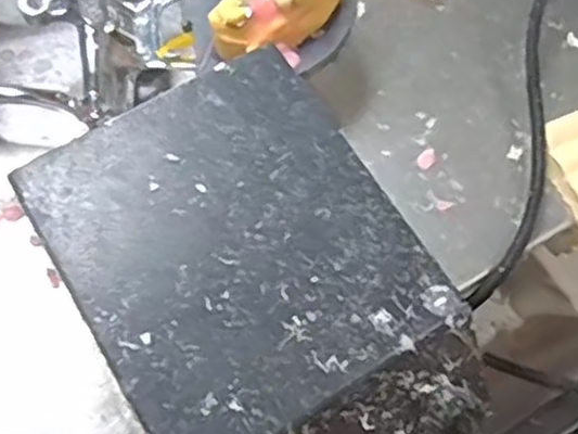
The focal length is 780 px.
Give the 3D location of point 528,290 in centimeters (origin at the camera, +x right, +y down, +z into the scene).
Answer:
(13.8, 4.2, 47.0)

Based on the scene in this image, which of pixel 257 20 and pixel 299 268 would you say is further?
pixel 257 20

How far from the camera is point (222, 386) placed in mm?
185

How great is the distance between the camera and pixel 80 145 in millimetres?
202

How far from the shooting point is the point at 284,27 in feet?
0.857

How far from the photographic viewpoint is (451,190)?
30.6 cm

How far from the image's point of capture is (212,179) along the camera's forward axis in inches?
7.99

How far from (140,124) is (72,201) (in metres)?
0.028

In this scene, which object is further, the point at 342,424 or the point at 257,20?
the point at 257,20

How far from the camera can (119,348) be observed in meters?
0.185

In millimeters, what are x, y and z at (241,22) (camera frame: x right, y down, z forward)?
(-16, -64, 255)

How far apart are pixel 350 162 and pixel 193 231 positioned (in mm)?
46

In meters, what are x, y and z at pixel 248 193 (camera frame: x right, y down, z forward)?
(-0.011, -0.006, 0.203)

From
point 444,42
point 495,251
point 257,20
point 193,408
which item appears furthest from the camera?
point 444,42

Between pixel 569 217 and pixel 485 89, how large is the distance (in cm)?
6.0

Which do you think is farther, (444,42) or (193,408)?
(444,42)

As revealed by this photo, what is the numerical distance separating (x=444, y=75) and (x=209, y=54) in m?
0.105

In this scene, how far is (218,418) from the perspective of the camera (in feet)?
0.598

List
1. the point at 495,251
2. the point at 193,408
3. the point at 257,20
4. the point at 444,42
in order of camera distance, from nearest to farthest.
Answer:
the point at 193,408
the point at 257,20
the point at 495,251
the point at 444,42

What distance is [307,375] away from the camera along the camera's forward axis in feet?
0.617

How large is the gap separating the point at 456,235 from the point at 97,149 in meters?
0.152

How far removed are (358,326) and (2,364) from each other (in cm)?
13.5

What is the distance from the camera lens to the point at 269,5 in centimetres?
25.7
